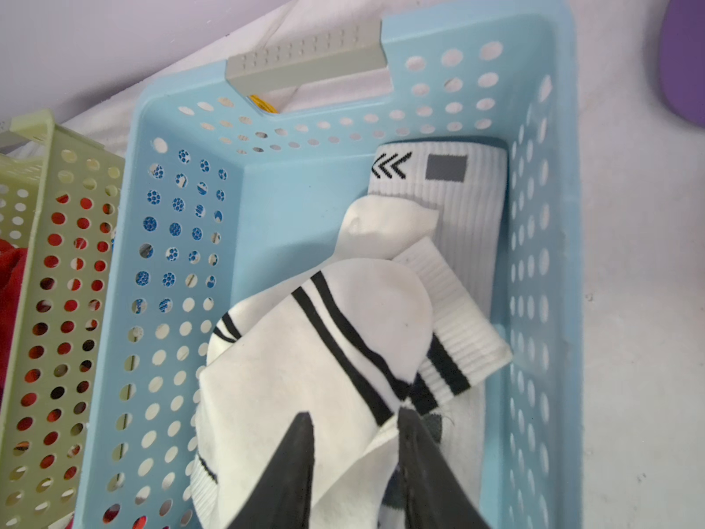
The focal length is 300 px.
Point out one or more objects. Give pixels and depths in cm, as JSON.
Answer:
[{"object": "blue basket", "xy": [191, 115], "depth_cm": 17.4}]

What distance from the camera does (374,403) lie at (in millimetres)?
126

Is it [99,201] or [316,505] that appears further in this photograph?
[99,201]

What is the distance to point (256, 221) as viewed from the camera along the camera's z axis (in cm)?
22.9

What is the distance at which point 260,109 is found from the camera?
16.9 cm

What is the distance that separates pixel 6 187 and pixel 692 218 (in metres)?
0.58

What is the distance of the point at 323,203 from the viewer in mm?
211

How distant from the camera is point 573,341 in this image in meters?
0.09

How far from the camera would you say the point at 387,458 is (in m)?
0.13

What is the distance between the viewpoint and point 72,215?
8.77 inches

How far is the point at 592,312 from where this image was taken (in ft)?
0.50

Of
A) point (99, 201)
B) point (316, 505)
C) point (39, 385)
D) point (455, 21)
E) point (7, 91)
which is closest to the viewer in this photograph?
point (455, 21)

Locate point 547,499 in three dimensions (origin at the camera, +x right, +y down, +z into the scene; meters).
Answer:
(0.060, 0.067, 0.092)

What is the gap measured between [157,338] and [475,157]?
211 millimetres

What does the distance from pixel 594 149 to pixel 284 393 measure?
0.20 m

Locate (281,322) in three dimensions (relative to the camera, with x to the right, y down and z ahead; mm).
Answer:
(-35, 26, 147)

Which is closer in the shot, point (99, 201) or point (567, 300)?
point (567, 300)

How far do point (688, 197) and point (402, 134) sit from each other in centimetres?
14.3
